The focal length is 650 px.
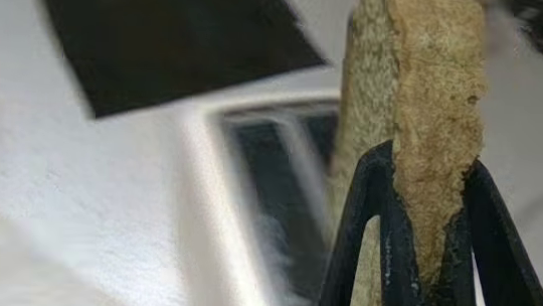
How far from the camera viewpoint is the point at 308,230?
1.060 feet

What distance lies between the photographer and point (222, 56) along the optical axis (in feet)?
2.202

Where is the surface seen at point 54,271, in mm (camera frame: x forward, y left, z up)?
(482, 153, -85)

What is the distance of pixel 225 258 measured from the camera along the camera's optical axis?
1.024 feet

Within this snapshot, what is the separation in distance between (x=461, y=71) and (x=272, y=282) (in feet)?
0.714

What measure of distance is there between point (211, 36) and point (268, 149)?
0.355 metres

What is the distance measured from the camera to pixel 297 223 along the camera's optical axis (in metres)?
0.325

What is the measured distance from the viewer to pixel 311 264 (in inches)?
12.14

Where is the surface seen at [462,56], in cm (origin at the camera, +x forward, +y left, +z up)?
(9.4, -2.8, 1.4)

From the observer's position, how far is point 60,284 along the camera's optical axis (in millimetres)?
475

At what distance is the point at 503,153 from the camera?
624 mm

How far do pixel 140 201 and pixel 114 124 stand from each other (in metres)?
0.092

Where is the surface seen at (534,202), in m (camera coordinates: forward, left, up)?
(0.579, -0.247, -0.046)

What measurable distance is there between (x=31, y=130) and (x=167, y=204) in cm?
13.8

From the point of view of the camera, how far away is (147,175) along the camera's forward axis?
0.554 meters

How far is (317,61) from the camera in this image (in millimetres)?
685
